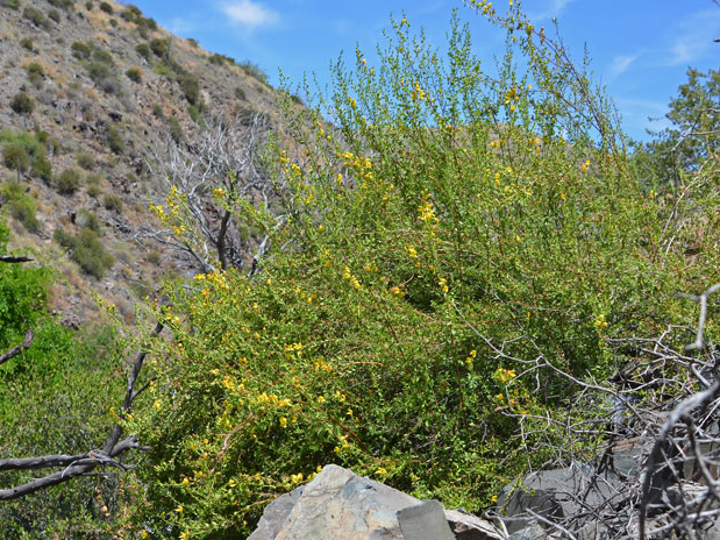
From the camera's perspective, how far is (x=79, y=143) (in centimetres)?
2832

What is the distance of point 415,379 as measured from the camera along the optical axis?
11.7 feet

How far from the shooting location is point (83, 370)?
9.23 metres

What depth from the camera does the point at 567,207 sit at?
13.7 feet

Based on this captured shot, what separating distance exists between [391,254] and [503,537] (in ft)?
7.03

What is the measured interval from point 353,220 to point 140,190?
991 inches

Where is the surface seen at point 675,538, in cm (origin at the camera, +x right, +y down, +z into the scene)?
(99, 84, 215)

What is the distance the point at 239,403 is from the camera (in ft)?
13.0

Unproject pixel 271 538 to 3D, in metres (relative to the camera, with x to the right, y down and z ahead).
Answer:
(-0.40, 1.22, 3.16)

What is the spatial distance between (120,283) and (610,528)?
2340cm

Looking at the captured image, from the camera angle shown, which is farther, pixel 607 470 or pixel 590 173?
pixel 590 173

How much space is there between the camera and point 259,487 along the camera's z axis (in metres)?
4.00

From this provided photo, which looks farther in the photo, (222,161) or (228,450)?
(222,161)

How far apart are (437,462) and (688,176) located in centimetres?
352

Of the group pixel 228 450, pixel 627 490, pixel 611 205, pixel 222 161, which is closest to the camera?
pixel 627 490

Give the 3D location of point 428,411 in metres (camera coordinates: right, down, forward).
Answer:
(0.38, 0.79, 3.85)

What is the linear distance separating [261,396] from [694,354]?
2.19 m

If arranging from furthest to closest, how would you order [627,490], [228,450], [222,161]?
[222,161] > [228,450] > [627,490]

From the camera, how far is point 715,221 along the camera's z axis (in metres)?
4.88

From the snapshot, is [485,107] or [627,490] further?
[485,107]

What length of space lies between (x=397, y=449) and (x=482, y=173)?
172 centimetres

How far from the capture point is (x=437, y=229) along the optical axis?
4.24 m

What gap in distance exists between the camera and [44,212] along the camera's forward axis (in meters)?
24.8
